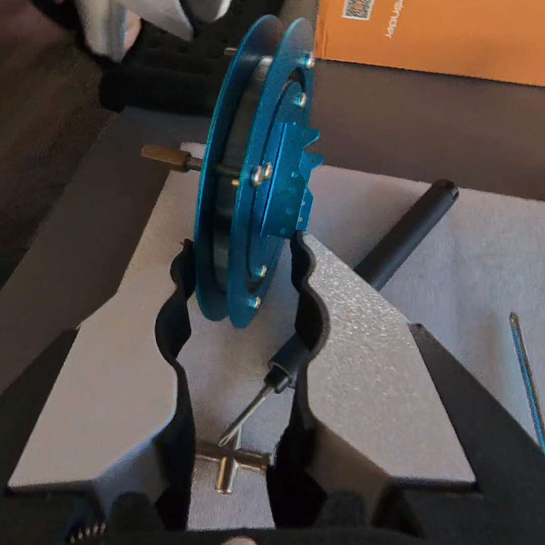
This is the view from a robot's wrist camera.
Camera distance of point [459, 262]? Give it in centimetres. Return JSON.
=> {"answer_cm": 23.7}
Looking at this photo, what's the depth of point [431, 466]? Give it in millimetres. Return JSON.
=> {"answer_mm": 67}
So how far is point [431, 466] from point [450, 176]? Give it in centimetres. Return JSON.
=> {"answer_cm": 24.8}
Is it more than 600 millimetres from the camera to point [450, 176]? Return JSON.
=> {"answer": false}
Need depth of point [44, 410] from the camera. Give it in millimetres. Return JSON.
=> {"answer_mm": 71}
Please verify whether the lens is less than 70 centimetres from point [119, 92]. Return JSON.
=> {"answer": true}
